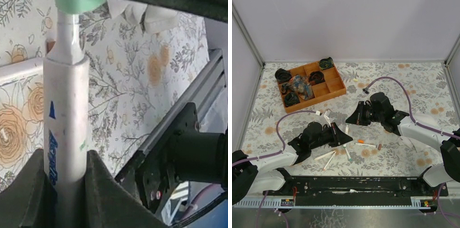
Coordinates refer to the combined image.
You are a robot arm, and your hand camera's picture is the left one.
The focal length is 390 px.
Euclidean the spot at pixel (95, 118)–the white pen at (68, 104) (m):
0.26
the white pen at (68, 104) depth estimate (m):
0.10
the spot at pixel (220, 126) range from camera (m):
0.72
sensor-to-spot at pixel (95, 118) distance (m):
0.36
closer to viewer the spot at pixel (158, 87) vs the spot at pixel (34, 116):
spot at pixel (34, 116)
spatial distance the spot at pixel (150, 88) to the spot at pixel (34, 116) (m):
0.21
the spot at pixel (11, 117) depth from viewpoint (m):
0.26
